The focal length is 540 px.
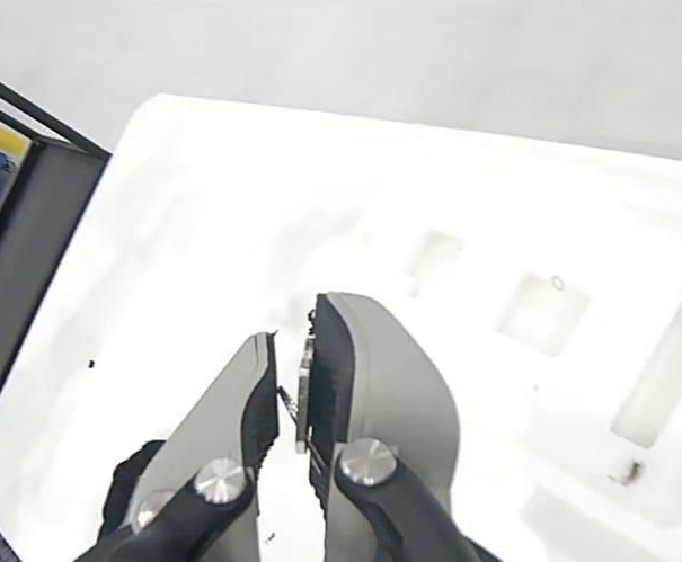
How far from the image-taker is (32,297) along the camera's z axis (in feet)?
3.621

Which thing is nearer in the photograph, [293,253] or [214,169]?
[293,253]

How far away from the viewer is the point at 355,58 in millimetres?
1475

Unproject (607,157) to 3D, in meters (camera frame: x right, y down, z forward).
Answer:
(0.185, -0.087, 0.391)

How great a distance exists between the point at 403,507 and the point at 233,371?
47 millimetres

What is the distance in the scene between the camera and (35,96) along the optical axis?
2365 mm

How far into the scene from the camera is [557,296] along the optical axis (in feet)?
1.237

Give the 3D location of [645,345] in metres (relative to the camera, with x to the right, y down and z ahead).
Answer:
(0.190, 0.040, 0.341)

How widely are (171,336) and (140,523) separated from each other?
0.530 meters

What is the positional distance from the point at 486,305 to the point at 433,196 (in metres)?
0.103

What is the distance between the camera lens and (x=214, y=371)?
1.756 feet

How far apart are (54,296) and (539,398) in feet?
2.104

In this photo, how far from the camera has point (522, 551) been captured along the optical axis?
35.5 centimetres

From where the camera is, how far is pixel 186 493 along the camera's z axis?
8.1cm

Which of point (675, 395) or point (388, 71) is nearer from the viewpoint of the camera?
point (675, 395)

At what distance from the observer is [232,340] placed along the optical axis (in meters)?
0.538

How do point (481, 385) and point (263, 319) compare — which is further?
point (263, 319)

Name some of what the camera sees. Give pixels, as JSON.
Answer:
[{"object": "key", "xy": [300, 391]}]
